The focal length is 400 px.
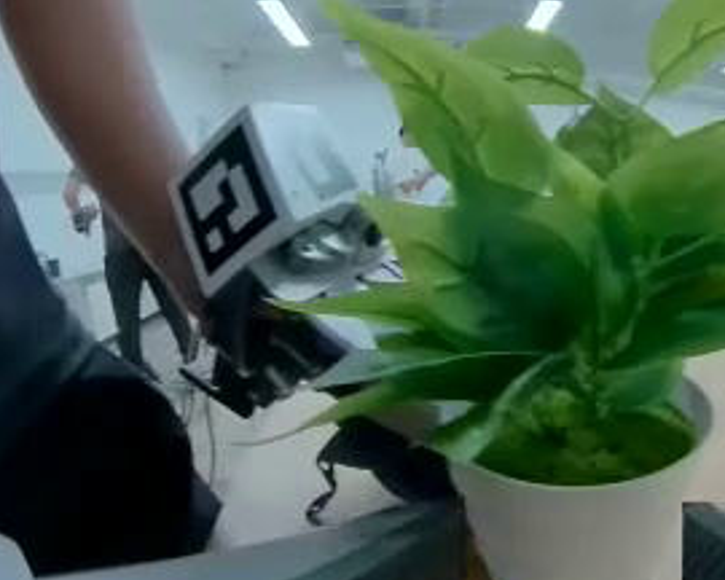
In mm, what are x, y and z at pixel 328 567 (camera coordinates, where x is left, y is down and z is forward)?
(11, 53, 75)

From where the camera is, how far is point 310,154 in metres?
0.218

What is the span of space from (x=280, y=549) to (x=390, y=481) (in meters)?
0.155

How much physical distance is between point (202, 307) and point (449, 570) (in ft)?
0.604

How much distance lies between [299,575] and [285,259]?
0.160 metres

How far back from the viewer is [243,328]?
0.709 ft

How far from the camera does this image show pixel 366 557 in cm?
7.9

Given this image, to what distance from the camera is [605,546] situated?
10.6cm

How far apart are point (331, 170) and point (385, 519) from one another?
180mm

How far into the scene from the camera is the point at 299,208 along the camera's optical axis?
193 millimetres

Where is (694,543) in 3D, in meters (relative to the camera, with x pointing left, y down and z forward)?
(-0.075, 0.067, 0.066)

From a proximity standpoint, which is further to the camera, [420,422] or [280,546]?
[420,422]

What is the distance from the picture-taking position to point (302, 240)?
214mm

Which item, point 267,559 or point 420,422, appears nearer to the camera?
point 267,559

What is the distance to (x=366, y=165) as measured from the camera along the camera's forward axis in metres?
5.104

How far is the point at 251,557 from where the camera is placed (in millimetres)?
78

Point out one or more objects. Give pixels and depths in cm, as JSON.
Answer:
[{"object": "white pot", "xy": [567, 535], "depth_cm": 11.0}]
